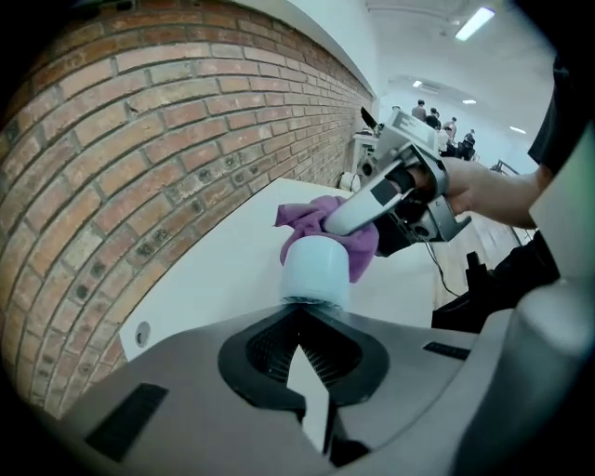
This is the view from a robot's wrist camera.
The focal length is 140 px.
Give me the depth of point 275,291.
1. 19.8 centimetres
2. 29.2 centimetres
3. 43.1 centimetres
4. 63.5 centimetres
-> 2
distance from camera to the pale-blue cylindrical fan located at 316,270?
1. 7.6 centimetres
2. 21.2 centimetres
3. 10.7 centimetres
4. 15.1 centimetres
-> 3
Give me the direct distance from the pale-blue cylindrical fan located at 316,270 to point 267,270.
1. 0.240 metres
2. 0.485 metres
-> 1
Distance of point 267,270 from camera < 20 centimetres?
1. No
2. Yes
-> 1
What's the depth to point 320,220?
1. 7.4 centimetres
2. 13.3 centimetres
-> 2
